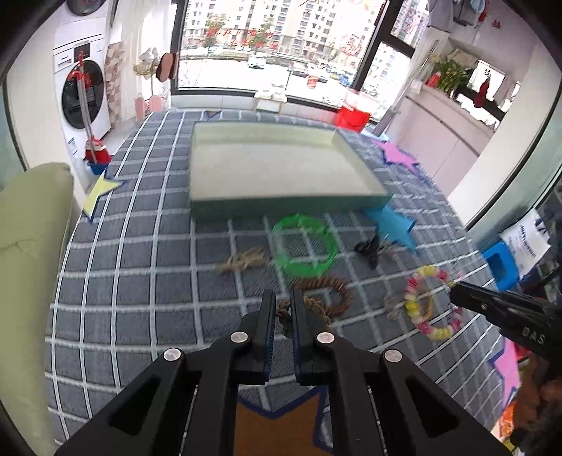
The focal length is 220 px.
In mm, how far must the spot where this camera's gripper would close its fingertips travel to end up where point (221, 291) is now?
86

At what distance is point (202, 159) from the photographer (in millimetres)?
298

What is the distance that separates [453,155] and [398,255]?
1.63 metres

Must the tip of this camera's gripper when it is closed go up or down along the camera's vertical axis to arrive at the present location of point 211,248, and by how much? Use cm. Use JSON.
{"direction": "up", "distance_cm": 2.6}

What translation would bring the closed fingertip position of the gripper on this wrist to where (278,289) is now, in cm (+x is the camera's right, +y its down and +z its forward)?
(-0.4, 1.3, 7.8)

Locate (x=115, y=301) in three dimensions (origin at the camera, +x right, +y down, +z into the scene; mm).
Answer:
(-161, 59, 155)

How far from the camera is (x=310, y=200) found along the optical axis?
0.841 feet

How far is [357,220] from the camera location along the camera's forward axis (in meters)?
0.30

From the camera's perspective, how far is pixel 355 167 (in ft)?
1.23

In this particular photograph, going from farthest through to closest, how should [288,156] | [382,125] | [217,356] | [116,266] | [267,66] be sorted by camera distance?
[382,125] → [267,66] → [288,156] → [116,266] → [217,356]

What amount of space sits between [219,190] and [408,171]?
0.47 metres

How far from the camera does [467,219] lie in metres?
1.06

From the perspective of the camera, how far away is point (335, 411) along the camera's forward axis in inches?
1.78

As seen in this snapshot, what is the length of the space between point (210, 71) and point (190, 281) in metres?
2.08

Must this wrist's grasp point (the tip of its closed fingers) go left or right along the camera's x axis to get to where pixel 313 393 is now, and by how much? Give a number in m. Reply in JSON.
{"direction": "right", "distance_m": 0.026}

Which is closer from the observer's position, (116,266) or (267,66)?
(116,266)

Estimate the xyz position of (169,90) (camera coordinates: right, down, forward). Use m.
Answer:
(-0.989, -1.307, 1.362)

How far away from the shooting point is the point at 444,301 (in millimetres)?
248

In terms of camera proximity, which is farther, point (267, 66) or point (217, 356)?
point (267, 66)

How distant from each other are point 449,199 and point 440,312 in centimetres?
144.2

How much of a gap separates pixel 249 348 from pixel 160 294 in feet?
0.47

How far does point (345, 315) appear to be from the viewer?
0.676ft

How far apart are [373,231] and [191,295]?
249mm

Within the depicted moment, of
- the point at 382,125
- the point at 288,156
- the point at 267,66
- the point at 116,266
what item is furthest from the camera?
the point at 382,125

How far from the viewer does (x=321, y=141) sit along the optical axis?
411 mm

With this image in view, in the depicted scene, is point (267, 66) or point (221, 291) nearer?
point (221, 291)

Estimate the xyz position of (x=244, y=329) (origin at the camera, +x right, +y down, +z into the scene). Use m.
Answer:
(-0.016, 0.036, 0.082)
